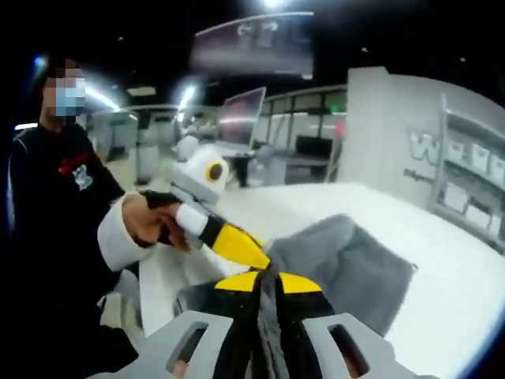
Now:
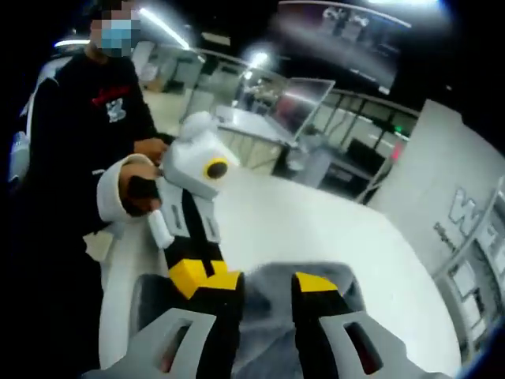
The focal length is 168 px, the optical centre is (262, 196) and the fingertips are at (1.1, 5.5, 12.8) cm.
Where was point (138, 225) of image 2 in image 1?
[153, 255]
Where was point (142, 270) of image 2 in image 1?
[175, 287]
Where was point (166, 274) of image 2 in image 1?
[197, 282]
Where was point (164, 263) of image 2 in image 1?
[190, 275]
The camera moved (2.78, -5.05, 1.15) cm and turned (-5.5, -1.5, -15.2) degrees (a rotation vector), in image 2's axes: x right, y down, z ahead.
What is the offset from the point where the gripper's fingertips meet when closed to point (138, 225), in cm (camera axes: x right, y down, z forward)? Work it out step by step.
Same point in image 1: (153, 255)
Lens distortion: too large to triangulate
Depth by eye ≈ 24.6 cm
Right of the camera ≈ -23.1 cm
Down from the camera ≈ 5.3 cm
Offset = (right, down, depth) − fingertips = (-23.1, 5.3, 24.6) − (1.1, 5.5, 12.8) = (-24.2, -0.2, 11.8) cm
If I closed now, would that point be between the fingertips? no
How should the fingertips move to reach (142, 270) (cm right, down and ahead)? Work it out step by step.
Same point in image 1: (175, 287)
Lens distortion: too large to triangulate
Depth by eye ≈ 17.9 cm
Right of the camera ≈ -17.4 cm
Down from the camera ≈ 10.7 cm
Offset = (right, down, depth) − fingertips = (-17.4, 10.7, 17.9) − (1.1, 5.5, 12.8) = (-18.5, 5.2, 5.1) cm
If I closed now, would that point be between the fingertips? no
